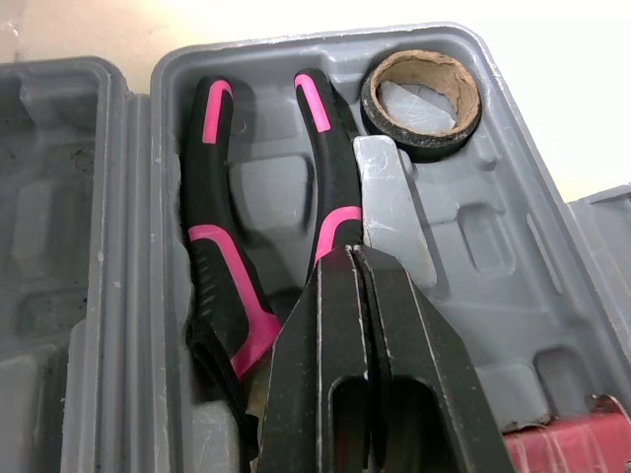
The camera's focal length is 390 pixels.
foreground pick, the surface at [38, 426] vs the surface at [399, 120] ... surface at [38, 426]
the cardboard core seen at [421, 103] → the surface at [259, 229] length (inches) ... 2.7
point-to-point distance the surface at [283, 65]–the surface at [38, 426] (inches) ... 4.6
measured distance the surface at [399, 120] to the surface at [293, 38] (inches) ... 1.7
